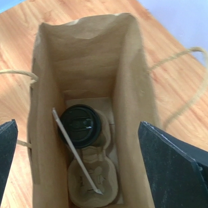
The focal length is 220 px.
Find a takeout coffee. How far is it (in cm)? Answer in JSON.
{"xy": [81, 125], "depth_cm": 44.2}
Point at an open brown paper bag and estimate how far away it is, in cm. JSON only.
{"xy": [88, 66], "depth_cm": 41.5}
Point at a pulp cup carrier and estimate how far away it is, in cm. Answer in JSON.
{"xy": [94, 175], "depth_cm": 47.0}
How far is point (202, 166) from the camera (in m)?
0.07
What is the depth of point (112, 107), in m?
0.52
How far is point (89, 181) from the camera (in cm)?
45.3
